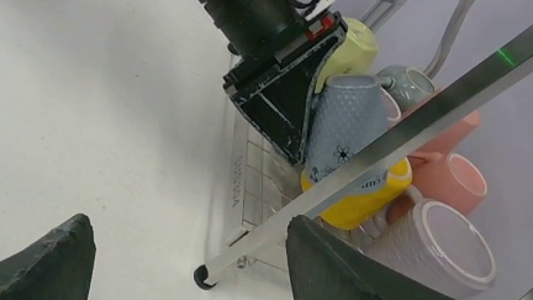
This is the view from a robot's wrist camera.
(1) Someone behind the camera is looking at the light blue cup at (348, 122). Which way should they turn their head to see the mug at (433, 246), right or left?
Solution: Right
(2) Would it be wrong to deny that the mug is to the left of the light blue cup, from the camera's perspective?
Solution: No
